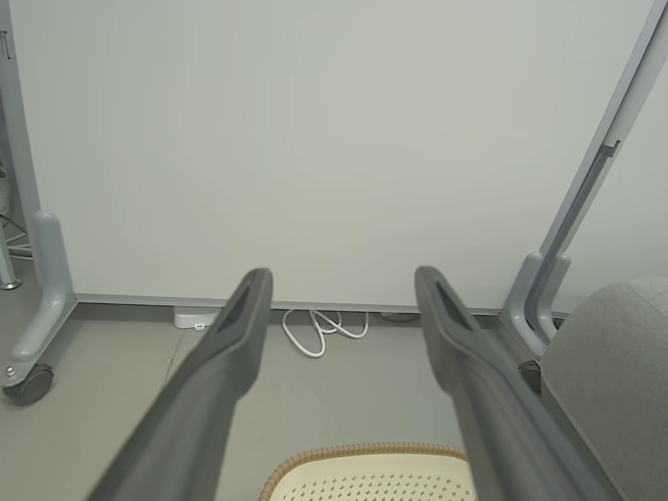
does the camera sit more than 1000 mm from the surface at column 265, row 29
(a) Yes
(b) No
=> b
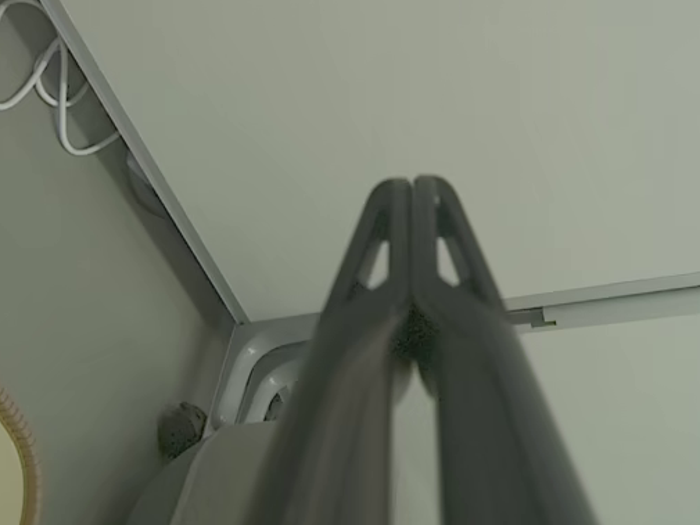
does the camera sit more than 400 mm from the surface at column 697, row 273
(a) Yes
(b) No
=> a
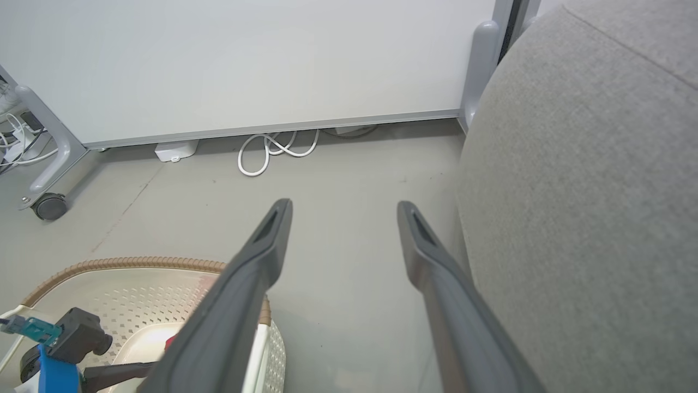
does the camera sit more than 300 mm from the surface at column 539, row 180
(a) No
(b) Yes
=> a
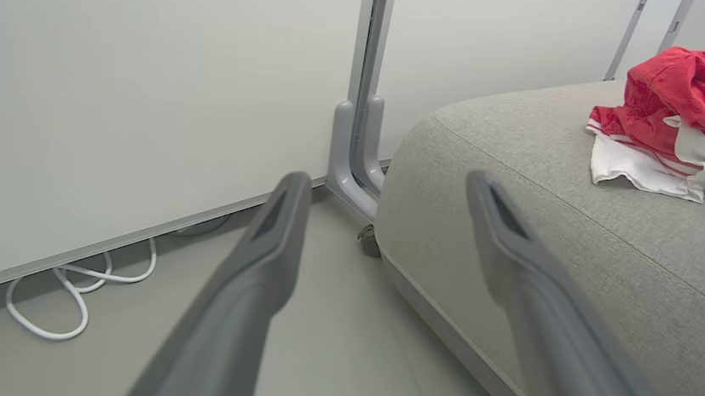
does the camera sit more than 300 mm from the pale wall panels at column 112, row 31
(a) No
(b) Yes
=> b
